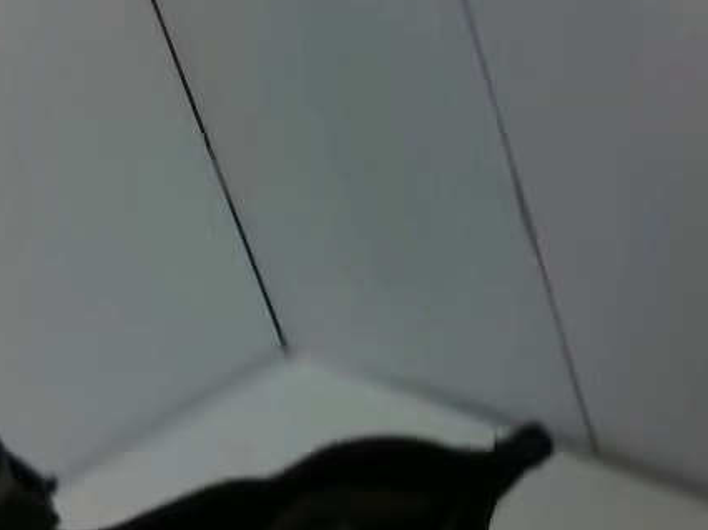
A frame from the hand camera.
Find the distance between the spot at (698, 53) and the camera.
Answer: 18.7 in
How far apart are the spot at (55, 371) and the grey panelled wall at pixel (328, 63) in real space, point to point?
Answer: 14.8 in
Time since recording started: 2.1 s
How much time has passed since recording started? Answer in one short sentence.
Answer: 2.1 seconds have passed since recording started.
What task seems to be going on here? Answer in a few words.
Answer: No clear task visible
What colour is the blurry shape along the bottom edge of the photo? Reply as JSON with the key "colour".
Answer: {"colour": "black"}
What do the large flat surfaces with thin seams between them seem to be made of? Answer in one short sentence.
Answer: They look like smooth, flat panels, but the exact material isn't clear.
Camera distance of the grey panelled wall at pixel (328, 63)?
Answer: 28.3 in
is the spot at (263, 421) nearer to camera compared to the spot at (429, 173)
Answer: no
